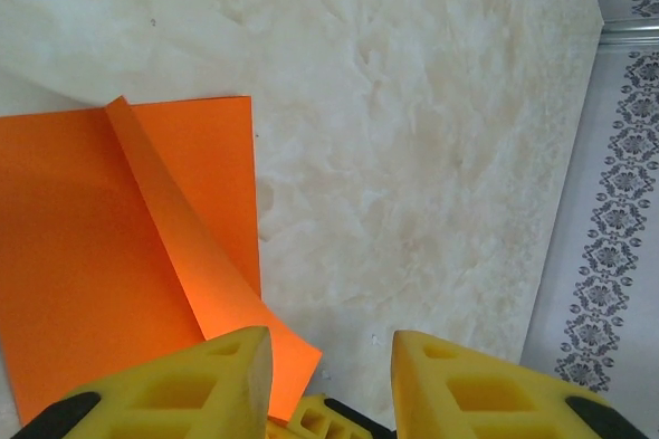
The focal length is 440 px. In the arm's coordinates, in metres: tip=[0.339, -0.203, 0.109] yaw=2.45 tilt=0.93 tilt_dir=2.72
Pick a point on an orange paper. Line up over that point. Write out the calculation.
Orange paper: pixel (118, 258)
Where the gripper would land: (116, 250)
Error right in the image ~ 0.000 m
Error up in the image ~ -0.004 m
Image right, in the arm's axes = (cos(yaw), sin(yaw)) = (cos(2.45), sin(2.45)) = (-0.770, 0.638)
Image up, in the arm's axes = (-sin(yaw), cos(yaw)) = (-0.638, -0.770)
Move = error right * image right + error up * image up = 0.000 * (-0.770, 0.638) + (-0.004) * (-0.638, -0.770) = (0.003, 0.003) m
New position = tip + move = (0.339, -0.203) + (0.003, 0.003) = (0.342, -0.200) m
Distance to move = sqrt(0.003**2 + 0.003**2) = 0.004 m
Already lined up (within 0.02 m)? 0.004 < 0.02, so yes
